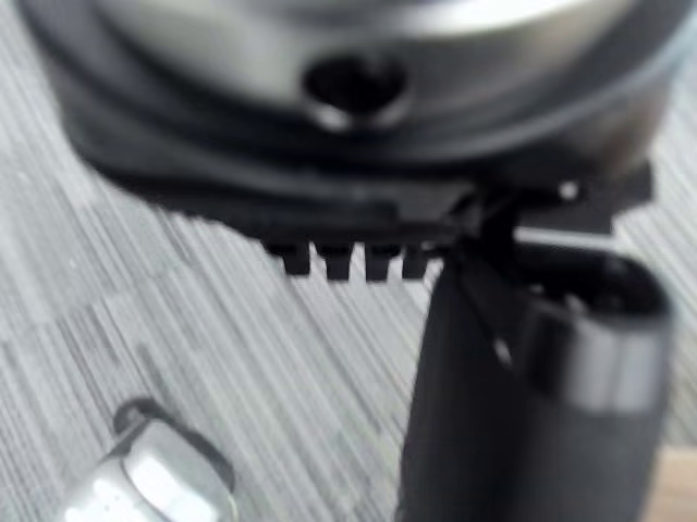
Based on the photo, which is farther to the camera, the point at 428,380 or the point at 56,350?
the point at 56,350

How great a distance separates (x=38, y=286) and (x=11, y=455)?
23.3 centimetres

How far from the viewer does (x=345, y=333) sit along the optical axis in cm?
61.5

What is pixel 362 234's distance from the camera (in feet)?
0.239

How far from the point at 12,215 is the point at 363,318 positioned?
0.594 meters

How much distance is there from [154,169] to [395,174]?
0.128ft

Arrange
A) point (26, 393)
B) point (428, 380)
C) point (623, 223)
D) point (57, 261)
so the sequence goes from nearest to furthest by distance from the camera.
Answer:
point (428, 380)
point (26, 393)
point (57, 261)
point (623, 223)

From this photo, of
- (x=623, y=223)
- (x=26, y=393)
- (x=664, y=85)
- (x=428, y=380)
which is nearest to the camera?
(x=664, y=85)

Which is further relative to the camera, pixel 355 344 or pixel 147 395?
pixel 355 344

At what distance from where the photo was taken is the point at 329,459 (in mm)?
539

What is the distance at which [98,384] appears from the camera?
46.9 centimetres

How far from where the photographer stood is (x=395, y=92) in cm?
4.7

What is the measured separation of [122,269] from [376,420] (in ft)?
1.634

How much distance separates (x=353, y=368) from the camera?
0.600 metres

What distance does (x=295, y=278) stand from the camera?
616 millimetres

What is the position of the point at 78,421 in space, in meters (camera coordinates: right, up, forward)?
(-0.398, -0.194, 0.449)

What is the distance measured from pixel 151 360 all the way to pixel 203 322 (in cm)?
8.9

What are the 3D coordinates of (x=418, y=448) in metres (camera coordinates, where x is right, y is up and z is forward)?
(0.012, -0.038, 0.074)

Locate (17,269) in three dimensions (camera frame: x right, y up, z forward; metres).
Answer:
(-0.520, 0.020, 0.477)

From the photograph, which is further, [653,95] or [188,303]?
[188,303]

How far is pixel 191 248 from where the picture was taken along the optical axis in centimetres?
57.1

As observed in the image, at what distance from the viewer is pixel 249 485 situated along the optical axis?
1.616ft
